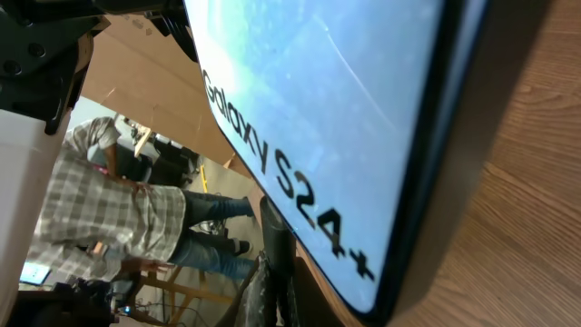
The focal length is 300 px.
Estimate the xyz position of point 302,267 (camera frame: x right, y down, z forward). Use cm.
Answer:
(0.4, 2.9, 8.2)

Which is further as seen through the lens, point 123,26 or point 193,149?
point 193,149

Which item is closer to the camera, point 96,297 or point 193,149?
point 96,297

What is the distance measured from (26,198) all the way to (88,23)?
0.112 m

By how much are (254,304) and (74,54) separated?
17.2cm

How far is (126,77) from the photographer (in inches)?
26.01

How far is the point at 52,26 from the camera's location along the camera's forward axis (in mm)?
144

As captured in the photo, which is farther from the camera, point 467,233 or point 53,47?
point 467,233

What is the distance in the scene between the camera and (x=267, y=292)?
6.8cm

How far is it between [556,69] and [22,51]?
58.1 centimetres

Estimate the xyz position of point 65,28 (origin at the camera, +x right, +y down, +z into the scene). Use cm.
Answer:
(-11.2, -6.8, 14.8)

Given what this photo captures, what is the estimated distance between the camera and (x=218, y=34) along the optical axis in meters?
0.062

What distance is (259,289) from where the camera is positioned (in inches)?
2.71

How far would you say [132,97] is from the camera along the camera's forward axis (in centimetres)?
68.0

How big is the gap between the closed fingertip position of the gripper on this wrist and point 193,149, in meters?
0.739

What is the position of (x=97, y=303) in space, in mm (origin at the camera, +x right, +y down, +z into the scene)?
(-183, 137, 281)

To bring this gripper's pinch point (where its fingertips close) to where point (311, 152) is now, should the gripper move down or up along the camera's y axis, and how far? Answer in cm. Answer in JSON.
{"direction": "up", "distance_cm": 3.6}

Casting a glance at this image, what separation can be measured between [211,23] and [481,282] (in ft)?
1.472

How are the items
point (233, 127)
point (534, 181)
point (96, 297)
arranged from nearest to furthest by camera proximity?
point (233, 127) < point (96, 297) < point (534, 181)

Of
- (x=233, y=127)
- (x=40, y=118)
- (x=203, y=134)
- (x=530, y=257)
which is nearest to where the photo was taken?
(x=233, y=127)

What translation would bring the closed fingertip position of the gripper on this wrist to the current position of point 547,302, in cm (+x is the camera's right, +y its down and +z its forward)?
(28.7, 12.0, 22.8)

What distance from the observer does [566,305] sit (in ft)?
1.022

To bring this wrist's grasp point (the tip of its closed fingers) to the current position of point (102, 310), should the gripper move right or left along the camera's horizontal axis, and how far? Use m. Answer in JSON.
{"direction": "left", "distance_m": 0.177}

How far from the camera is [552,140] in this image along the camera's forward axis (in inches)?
14.98

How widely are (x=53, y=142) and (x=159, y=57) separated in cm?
56.1

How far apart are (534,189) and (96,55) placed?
0.812 meters

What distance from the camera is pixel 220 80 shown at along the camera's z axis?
0.069 metres
